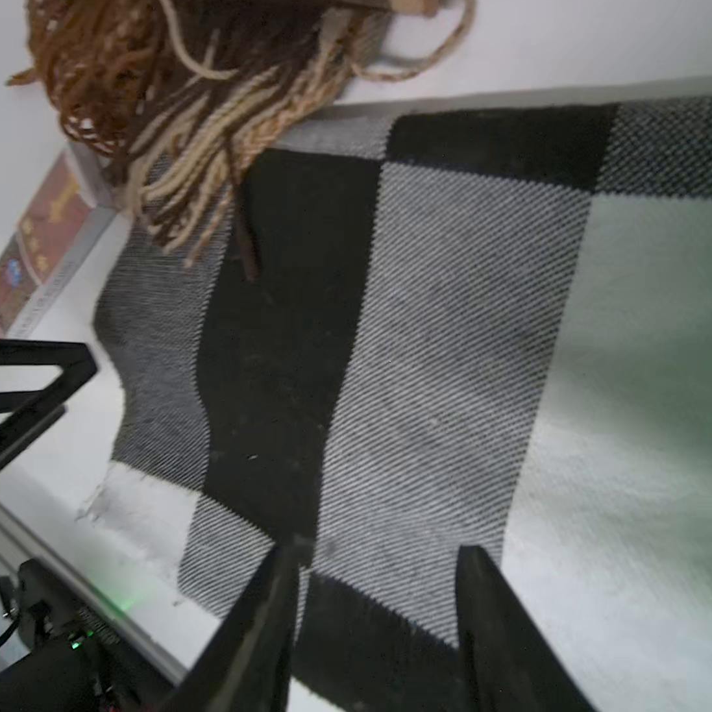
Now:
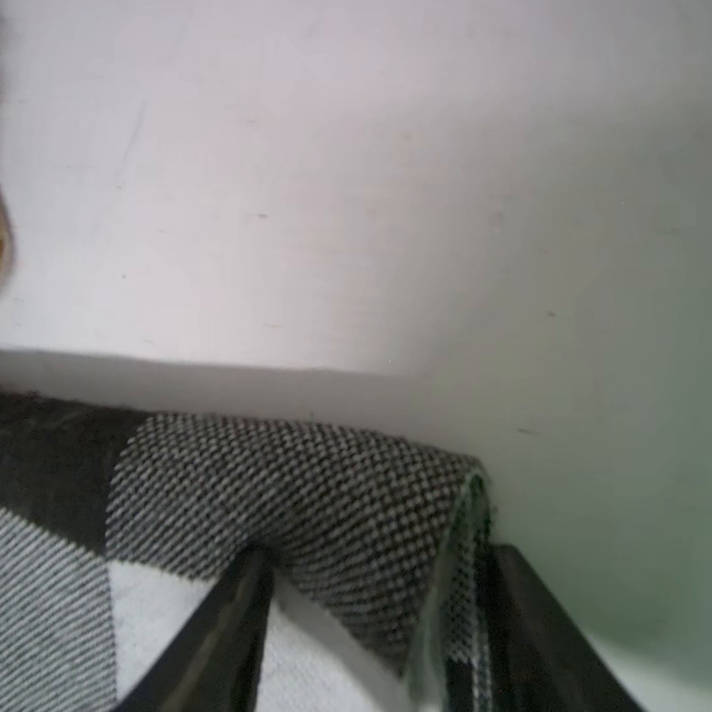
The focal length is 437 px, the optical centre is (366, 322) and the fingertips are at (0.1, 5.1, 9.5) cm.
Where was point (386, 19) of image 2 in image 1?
out of view
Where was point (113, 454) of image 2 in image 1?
[612, 112]
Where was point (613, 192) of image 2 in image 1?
out of view
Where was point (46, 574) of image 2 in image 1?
[517, 221]
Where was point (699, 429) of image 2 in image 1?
out of view
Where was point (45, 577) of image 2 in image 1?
[514, 224]
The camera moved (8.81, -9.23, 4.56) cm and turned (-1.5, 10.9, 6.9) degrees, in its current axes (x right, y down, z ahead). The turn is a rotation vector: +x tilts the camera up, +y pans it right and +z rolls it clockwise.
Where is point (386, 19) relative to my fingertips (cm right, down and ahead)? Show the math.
Match in image 1: out of view, so can't triangulate
Depth by eye ≈ 8.3 cm
Right of the camera ≈ 0.4 cm
Down from the camera ≈ -5.4 cm
Offset = (right, down, depth) - fingertips = (0.4, -5.4, 8.3) - (0.1, 5.1, 9.5) = (0.3, -10.5, -1.2) cm
Between the fingers? no
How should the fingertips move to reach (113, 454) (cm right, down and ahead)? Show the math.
Match in image 1: (612, 112)
Lens distortion: small
Without the rotation = (612, 112) rotated by (1.5, -10.9, -6.9) degrees = (490, 93)
Disparity in x = 490 - 113 = 377 px
Pixels from centre = 490 - 366 = 124 px
Depth = (focal length × move right - pixels from centre × move ahead) / disparity = (437 × 8.81 - 124 × 4.56) / 377 = (3849.97 - 565.44) / 377 = 3284.53 / 377 = 8.7 cm
Right of the camera = (x - centre x) × depth / focal length = (113 - 366) × 8.7 / 437 = -5.0 cm
Down from the camera = (y - centre y) × depth / focal length = (454 - 322) × 8.7 / 437 = 2.6 cm
Offset = (right, down, depth) - fingertips = (-5.0, 2.6, 8.7) - (0.1, 5.1, 9.5) = (-5.1, -2.5, -0.8) cm
Between the fingers? no
